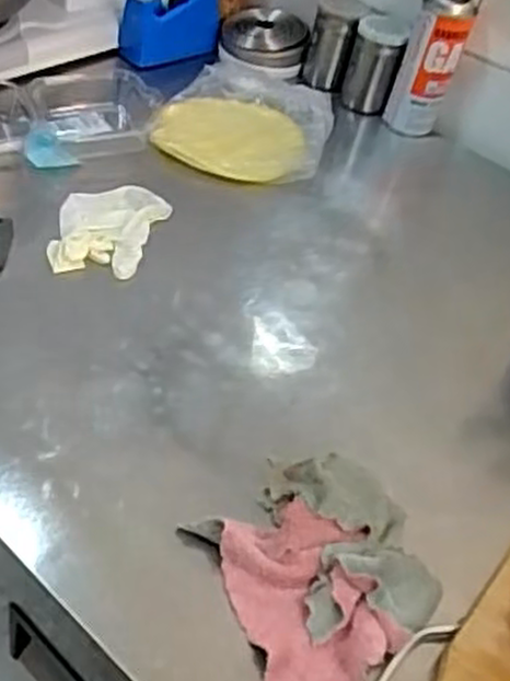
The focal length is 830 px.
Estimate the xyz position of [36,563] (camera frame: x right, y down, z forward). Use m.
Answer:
(-0.156, 0.159, 0.578)

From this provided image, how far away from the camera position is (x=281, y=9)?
1.176 m

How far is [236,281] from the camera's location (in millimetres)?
824

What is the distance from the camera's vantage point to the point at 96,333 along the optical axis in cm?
73.7

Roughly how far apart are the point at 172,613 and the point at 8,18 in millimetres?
773

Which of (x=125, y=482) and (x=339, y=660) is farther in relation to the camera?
(x=125, y=482)

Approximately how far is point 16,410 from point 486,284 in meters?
0.647

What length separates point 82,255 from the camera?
0.800m

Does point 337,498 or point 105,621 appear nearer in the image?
point 105,621

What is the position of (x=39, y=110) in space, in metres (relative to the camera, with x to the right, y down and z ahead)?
(-0.260, -0.278, 0.972)

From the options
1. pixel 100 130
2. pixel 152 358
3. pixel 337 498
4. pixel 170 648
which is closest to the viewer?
pixel 170 648

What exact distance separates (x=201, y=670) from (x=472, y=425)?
500 millimetres

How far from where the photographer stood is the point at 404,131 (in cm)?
109.3

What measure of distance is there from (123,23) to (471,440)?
0.675 metres

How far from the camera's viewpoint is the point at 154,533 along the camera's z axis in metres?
0.612

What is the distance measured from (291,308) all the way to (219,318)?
0.255 feet

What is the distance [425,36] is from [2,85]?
0.508m

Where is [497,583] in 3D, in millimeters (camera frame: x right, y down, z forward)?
(170, 173, 621)

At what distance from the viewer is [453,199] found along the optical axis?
3.648 ft

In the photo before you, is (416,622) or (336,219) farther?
(336,219)

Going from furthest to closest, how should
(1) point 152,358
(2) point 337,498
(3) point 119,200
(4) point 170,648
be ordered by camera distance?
1. (3) point 119,200
2. (1) point 152,358
3. (2) point 337,498
4. (4) point 170,648

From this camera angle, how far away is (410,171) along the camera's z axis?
111.3cm

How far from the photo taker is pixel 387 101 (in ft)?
3.552
